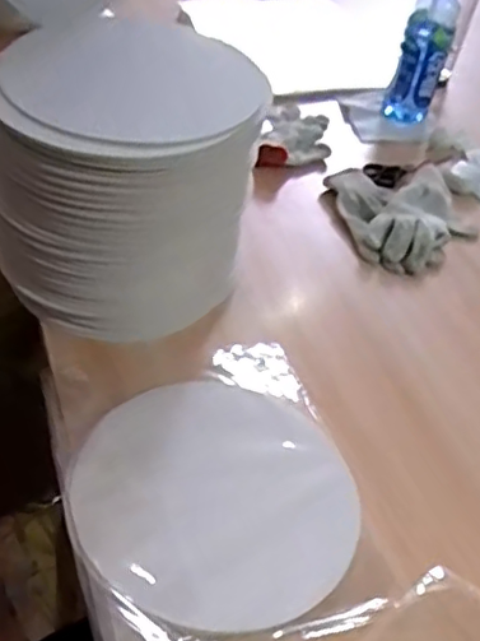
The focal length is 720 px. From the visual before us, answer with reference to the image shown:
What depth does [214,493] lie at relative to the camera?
2.009 feet

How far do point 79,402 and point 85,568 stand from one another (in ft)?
0.57

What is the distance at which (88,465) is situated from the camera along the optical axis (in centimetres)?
61.3

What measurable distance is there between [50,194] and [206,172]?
141 millimetres

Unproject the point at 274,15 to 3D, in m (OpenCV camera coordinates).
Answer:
(0.061, -0.577, 1.423)

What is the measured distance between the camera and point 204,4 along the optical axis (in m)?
1.34

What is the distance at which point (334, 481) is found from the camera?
0.64 metres

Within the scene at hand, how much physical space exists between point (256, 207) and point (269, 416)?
35.5cm

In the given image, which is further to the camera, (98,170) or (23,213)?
(23,213)

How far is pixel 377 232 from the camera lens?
900 mm

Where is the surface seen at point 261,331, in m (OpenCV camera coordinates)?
(0.022, 0.013, 0.785)

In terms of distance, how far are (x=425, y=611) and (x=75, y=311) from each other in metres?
0.42

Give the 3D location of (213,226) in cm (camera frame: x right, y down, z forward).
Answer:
(-2.7, -9.1, 71.0)

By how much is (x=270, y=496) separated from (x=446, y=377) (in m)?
0.26

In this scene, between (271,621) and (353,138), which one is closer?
(271,621)

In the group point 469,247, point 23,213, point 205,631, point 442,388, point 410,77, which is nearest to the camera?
point 205,631

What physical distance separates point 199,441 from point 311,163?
0.52 m

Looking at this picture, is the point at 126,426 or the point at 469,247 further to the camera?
the point at 469,247

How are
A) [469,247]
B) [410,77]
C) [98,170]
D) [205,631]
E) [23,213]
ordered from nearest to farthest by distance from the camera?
[205,631] < [98,170] < [23,213] < [469,247] < [410,77]

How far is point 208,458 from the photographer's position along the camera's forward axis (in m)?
0.64

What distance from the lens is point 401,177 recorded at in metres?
1.03

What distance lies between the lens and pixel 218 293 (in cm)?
78.7

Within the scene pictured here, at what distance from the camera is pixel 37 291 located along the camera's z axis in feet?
2.37
